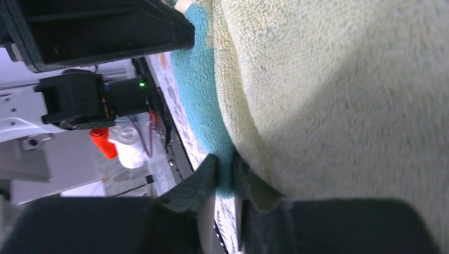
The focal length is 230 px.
you're the gripper. is the teal towel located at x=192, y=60 less than 11 centimeters from your fingertips? Yes
